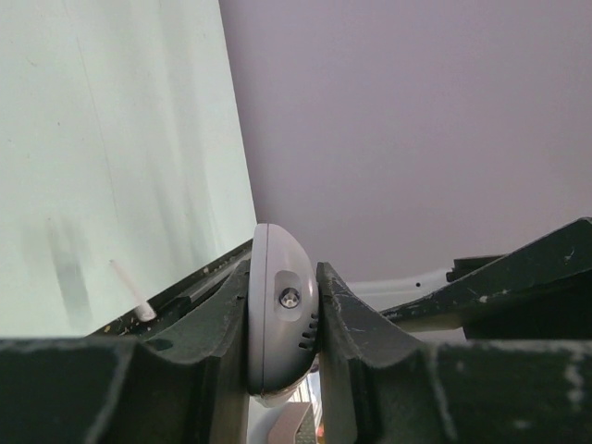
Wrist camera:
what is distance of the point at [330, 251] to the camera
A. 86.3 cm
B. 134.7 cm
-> A
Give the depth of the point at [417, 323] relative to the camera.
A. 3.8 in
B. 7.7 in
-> B
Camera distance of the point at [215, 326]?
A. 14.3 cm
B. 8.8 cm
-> B
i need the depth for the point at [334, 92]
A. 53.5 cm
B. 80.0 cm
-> B
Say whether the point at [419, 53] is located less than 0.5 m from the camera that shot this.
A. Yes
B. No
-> B
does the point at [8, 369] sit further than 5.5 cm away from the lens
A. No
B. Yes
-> A
